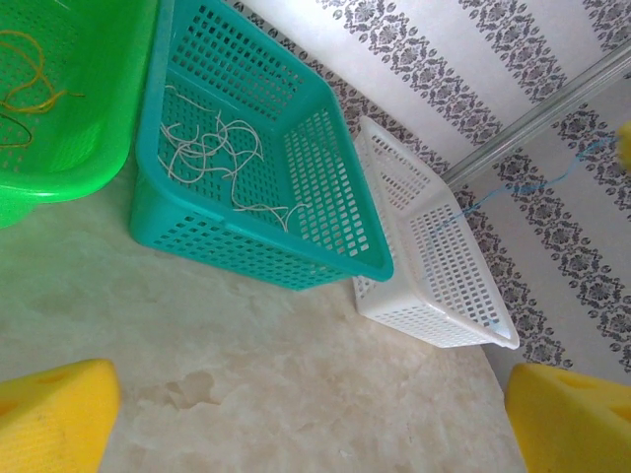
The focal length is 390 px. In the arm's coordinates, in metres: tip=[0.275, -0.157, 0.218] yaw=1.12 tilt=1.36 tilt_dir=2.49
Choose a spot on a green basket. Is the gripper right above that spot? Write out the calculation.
Green basket: at (95, 41)
Where the gripper would land: below the picture
Gap right in the picture: about -0.147 m
Gap up in the picture: about 0.388 m
Picture right, in the arm's axes = (cos(yaw), sin(yaw)) = (cos(1.12), sin(1.12)) = (0.436, 0.900)
Picture up, in the arm's axes = (-sin(yaw), cos(yaw)) = (-0.900, 0.436)
Move = gap right * picture right + gap up * picture up = -0.147 * (0.436, 0.900) + 0.388 * (-0.900, 0.436) = (-0.413, 0.037) m
Goal = tip + move = (0.275, -0.157) + (-0.413, 0.037) = (-0.138, -0.120) m
Length of the move = sqrt((-0.413)^2 + 0.037^2) = 0.415 m
Lined up (within 0.02 m)? 0.415 >= 0.02, so no
